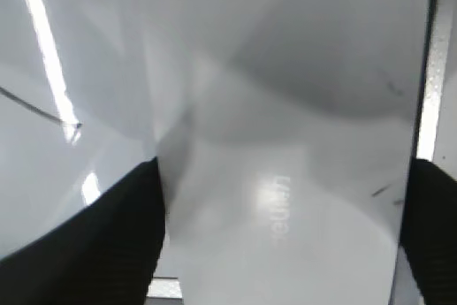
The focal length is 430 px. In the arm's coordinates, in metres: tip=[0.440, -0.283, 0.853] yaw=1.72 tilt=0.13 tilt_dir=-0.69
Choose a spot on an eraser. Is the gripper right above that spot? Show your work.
Eraser: pixel (283, 131)
Where the gripper would land: (280, 187)
Error right in the image ≈ 0.001 m
Error up in the image ≈ 0.026 m
Image right, in the arm's axes = (cos(yaw), sin(yaw)) = (cos(1.72), sin(1.72)) = (-0.149, 0.989)
Image up, in the arm's axes = (-sin(yaw), cos(yaw)) = (-0.989, -0.149)
Move = error right × image right + error up × image up = 0.001 × (-0.149, 0.989) + 0.026 × (-0.989, -0.149) = (-0.026, -0.003) m
Target = tip + move = (0.440, -0.283) + (-0.026, -0.003) = (0.414, -0.286) m
Distance to move = √((-0.026)² + (-0.003)²) = 0.026 m
Lined up (within 0.02 m)? 0.026 ≥ 0.02, so no
